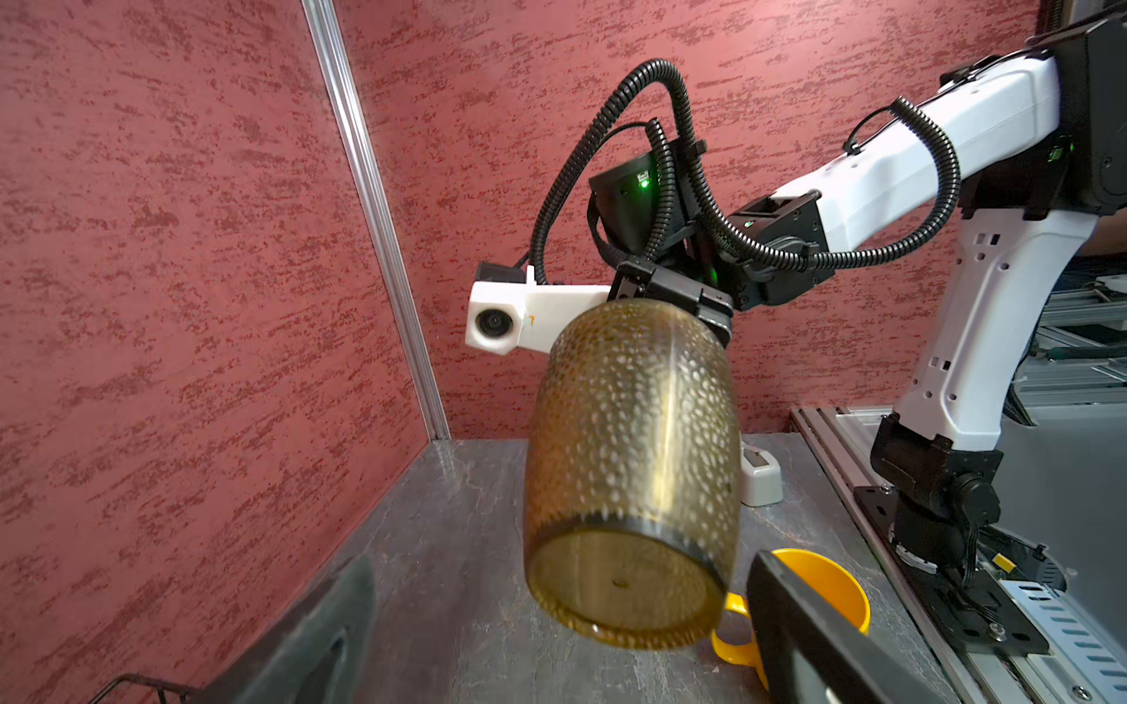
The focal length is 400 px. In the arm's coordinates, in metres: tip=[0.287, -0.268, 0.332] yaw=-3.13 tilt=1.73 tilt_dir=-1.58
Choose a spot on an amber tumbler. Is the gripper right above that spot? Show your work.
Amber tumbler: at (631, 467)
Spot straight below the gripper: (559, 572)
Gap right in the picture ≈ 0.020 m
Gap up in the picture ≈ 0.004 m
Picture right, in the arm's axes = (cos(yaw), sin(yaw)) = (cos(-3.13), sin(-3.13)) = (-1.000, -0.012)
Picture up, in the arm's axes = (-sin(yaw), cos(yaw)) = (0.012, -1.000)
Move = gap right · picture right + gap up · picture up = 0.020 · (-1.000, -0.012) + 0.004 · (0.012, -1.000) = (-0.020, -0.004) m
Target = tip + move = (0.287, -0.268) + (-0.020, -0.004) = (0.267, -0.272) m
Length of the move = √((-0.020)² + (-0.004)²) = 0.02040 m
Lined up (within 0.02 m)? 0.02040 ≥ 0.02, so no
